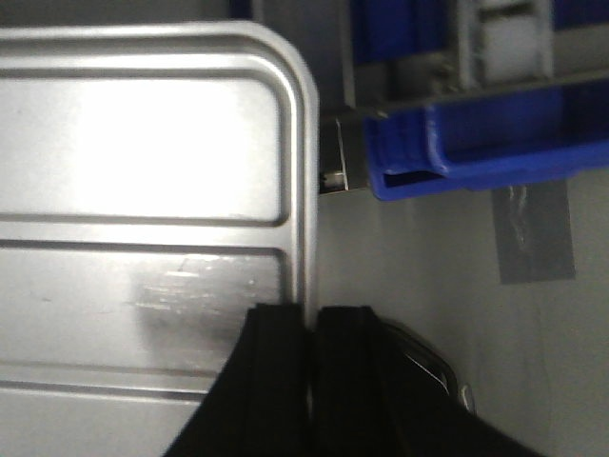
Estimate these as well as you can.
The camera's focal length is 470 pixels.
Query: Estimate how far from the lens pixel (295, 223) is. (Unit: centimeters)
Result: Maybe 11.1 centimeters.
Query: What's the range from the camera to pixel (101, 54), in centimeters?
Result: Around 10.4 centimeters.
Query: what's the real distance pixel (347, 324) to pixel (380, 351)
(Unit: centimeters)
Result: Close to 1.3 centimeters.
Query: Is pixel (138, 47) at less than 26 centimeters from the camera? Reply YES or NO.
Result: YES
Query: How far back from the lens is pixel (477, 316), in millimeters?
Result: Close to 949 millimeters.
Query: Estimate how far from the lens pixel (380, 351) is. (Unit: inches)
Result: I'd say 3.7 inches.
